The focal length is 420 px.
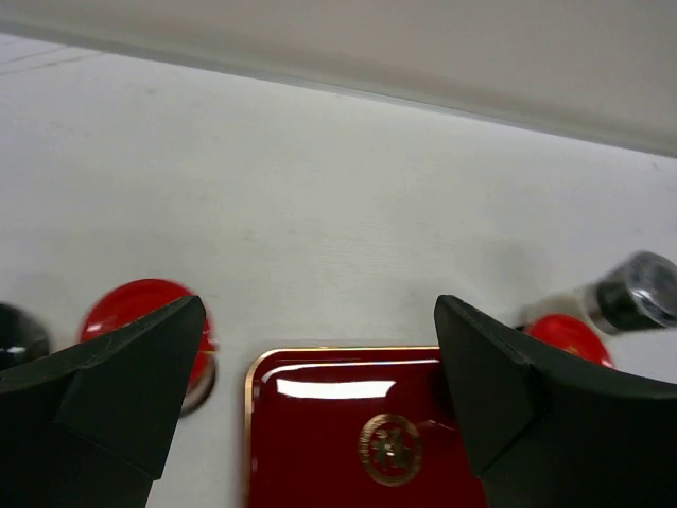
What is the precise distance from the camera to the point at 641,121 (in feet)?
1.985

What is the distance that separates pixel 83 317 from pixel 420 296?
30.3 centimetres

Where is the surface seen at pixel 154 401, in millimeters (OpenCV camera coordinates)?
(-50, 40, 109)

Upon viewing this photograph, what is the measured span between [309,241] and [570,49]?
1.284 feet

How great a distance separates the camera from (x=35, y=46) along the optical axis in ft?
1.424

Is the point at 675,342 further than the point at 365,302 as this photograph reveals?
Yes

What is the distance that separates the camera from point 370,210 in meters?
0.447

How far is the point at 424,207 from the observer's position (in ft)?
1.532

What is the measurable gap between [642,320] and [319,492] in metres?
0.279

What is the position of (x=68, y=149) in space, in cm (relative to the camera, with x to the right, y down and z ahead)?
(-26.0, -10.1, 39.1)

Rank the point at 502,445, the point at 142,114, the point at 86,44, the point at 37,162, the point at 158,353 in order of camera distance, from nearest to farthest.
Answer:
the point at 502,445 → the point at 158,353 → the point at 37,162 → the point at 142,114 → the point at 86,44

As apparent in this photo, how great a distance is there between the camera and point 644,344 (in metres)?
0.461

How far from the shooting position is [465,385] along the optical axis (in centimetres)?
11.7

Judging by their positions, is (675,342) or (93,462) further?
(675,342)

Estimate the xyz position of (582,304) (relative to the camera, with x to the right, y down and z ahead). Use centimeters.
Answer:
(20.6, 4.3, 35.0)

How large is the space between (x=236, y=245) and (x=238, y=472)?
19.4 centimetres

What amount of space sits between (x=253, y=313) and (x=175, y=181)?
0.154 meters

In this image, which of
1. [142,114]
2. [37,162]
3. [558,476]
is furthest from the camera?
[142,114]

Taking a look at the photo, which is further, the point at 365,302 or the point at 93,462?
the point at 365,302

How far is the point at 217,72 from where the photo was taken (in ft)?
1.572

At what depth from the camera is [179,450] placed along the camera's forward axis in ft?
1.006

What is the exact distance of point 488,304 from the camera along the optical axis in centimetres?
43.2

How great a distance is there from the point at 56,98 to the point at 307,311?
33.4cm
